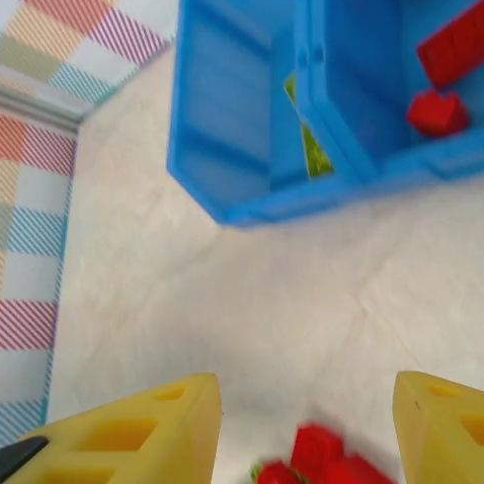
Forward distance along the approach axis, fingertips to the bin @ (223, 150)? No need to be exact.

30 centimetres

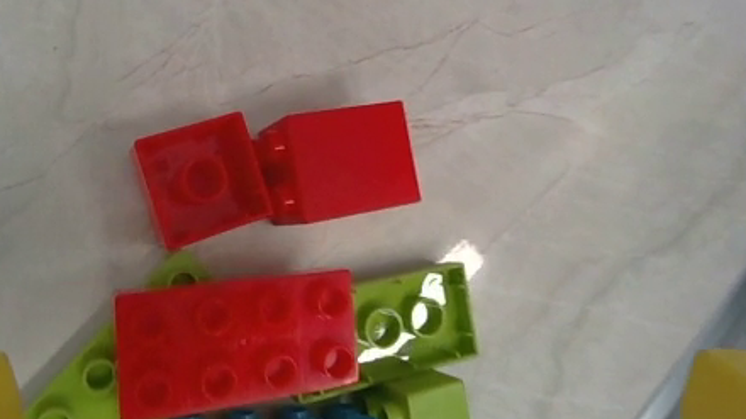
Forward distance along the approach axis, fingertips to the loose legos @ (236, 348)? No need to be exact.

6 centimetres

